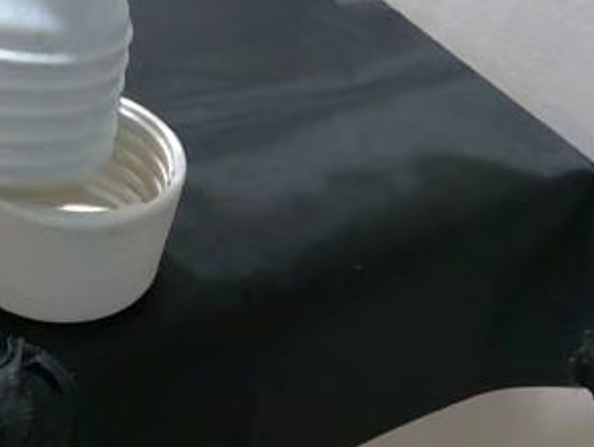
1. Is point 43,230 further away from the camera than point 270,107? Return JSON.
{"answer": false}
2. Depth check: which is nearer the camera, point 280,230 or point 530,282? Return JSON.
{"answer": "point 280,230"}
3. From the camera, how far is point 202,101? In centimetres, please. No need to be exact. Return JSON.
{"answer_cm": 34}
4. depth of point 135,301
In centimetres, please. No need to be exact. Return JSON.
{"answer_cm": 23}
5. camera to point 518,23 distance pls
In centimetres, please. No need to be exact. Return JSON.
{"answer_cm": 42}
